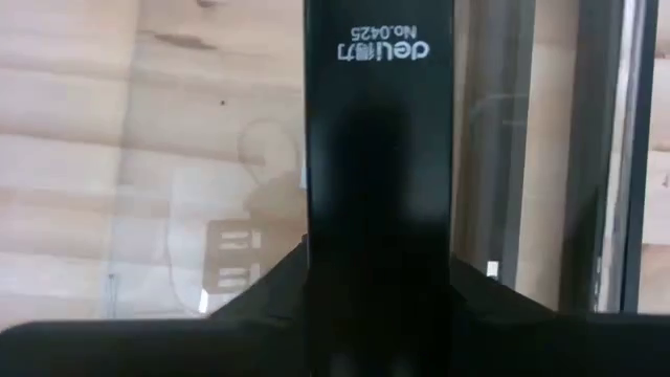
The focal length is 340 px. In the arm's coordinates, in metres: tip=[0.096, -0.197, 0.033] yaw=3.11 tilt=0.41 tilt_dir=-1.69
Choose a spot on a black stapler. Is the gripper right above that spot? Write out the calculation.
Black stapler: pixel (379, 157)
Going straight down, the gripper lands at: (365, 247)
Gap right in the picture ≈ -0.003 m
Gap up in the picture ≈ 0.024 m
Picture right, in the arm's axes = (cos(yaw), sin(yaw)) = (cos(3.11), sin(3.11)) = (-1.000, 0.032)
Picture up, in the arm's axes = (-sin(yaw), cos(yaw)) = (-0.032, -1.000)
Move = gap right * picture right + gap up * picture up = -0.003 * (-1.000, 0.032) + 0.024 * (-0.032, -1.000) = (0.002, -0.024) m
New position = tip + move = (0.096, -0.197) + (0.002, -0.024) = (0.098, -0.221) m
Distance to move = sqrt(0.002^2 + (-0.024)^2) = 0.024 m
Lined up (within 0.02 m)? 0.024 >= 0.02, so no
